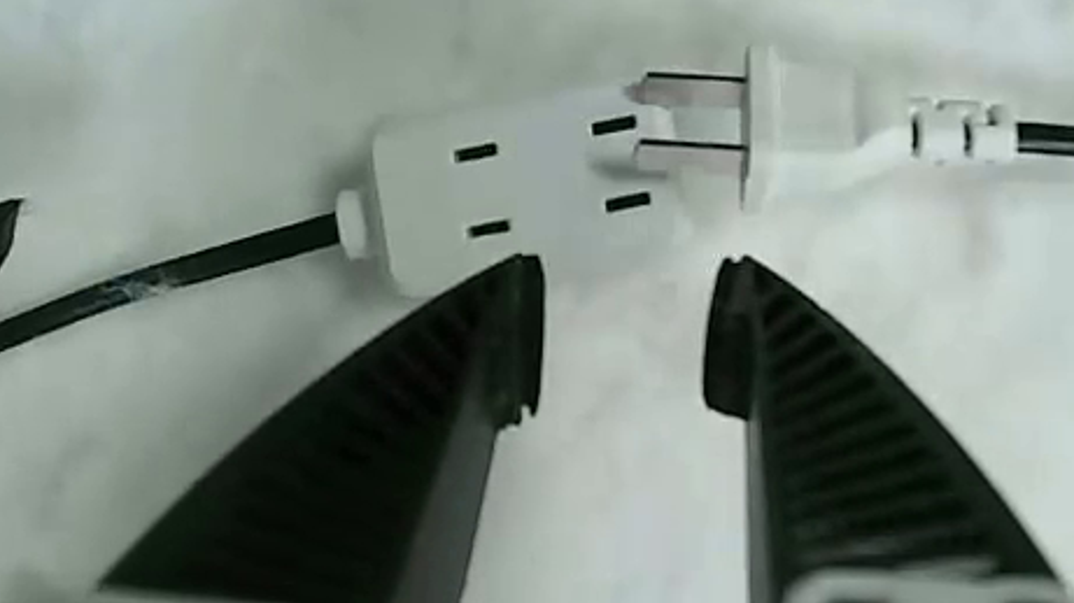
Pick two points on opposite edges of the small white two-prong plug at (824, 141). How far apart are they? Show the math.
Real span ≈ 2.1 cm
Edge pixels: (810, 67), (834, 192)
Span in pixels = √((834 - 810)² + (192 - 67)²) = 127 px
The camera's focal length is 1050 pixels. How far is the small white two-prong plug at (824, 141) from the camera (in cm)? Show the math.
Distance from the camera = focal length · real span / span in pixels = 1050 · 2.1 / 127 = 17.4 cm
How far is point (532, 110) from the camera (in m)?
0.18
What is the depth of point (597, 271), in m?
0.18
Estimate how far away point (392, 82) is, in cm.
18.6
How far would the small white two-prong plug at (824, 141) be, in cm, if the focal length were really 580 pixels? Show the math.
Distance from the camera = focal length · real span / span in pixels = 580 · 2.1 / 127 = 9.6 cm
